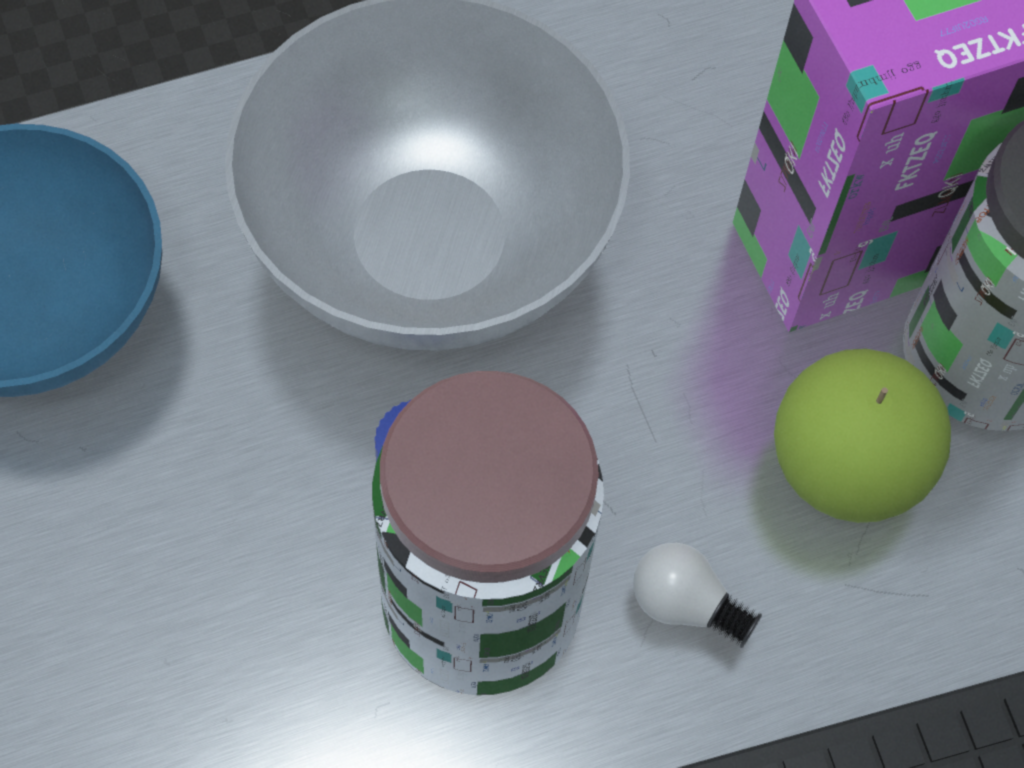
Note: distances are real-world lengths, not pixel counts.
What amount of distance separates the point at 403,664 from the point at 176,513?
118 mm

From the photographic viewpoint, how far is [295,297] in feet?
2.470

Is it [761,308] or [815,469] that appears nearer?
[815,469]

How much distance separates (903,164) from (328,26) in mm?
262

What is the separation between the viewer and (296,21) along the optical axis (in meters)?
1.933

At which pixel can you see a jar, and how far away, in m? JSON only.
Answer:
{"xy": [485, 530], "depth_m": 0.622}

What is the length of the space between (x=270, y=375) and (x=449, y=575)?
0.683 ft

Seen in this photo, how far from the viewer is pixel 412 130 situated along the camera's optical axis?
33.45 inches

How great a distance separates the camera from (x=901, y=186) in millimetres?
731

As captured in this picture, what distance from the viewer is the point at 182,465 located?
30.88 inches

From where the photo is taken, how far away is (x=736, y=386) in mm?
810

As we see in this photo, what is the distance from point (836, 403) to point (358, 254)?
0.230 metres

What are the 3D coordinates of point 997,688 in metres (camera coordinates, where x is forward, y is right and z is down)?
(0.739, 0.196, 0.123)

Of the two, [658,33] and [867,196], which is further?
[658,33]

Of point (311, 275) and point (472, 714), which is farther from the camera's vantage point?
point (311, 275)

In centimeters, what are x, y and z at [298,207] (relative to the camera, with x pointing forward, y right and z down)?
(82.2, -9.6, -7.9)

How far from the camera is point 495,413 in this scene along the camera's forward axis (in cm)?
64.1

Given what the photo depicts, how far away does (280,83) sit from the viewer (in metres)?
0.807
